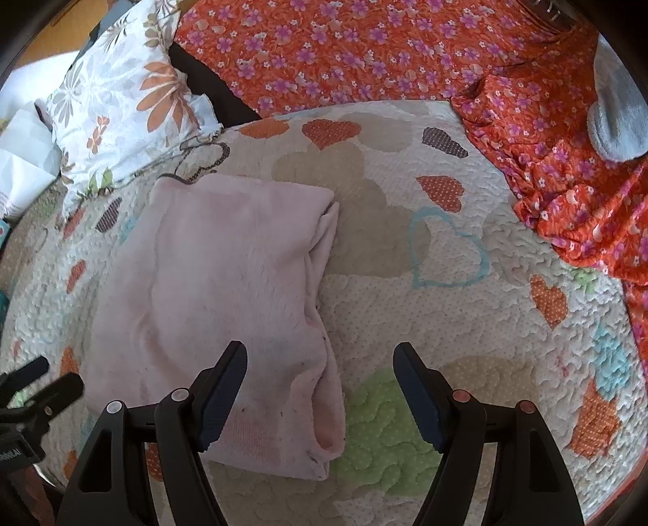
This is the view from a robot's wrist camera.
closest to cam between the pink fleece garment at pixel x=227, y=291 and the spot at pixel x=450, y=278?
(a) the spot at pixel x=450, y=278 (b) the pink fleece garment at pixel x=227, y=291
b
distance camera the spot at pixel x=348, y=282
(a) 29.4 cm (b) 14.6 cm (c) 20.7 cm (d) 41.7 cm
c
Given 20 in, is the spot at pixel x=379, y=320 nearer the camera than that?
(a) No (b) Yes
b
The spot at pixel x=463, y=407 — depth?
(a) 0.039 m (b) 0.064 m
b
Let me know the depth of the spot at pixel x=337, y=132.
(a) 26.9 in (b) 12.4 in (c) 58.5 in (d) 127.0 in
b
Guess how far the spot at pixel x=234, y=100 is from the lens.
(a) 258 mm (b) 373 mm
b
